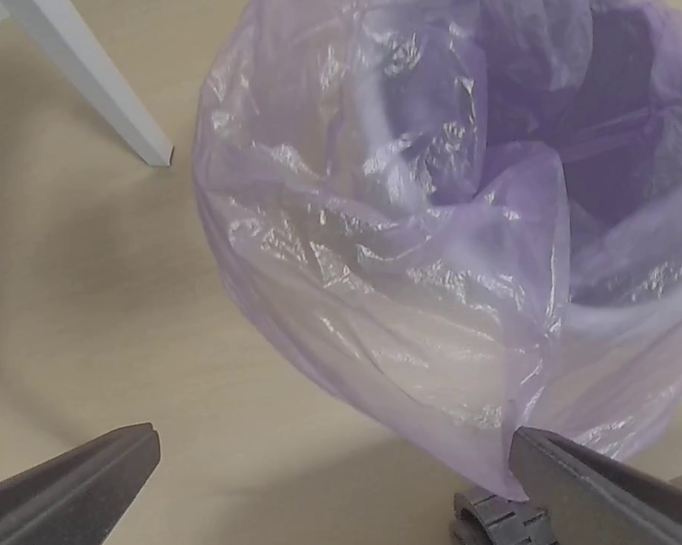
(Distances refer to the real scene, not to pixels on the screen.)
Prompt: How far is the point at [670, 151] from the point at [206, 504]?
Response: 0.473 m.

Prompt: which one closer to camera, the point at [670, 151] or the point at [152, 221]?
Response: The point at [670, 151].

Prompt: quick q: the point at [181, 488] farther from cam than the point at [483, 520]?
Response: Yes.

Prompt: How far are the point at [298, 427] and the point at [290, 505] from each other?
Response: 0.080 m.

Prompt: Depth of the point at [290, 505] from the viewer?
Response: 0.349 m.

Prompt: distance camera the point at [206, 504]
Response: 0.343 m.

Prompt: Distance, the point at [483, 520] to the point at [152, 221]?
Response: 0.410 m.

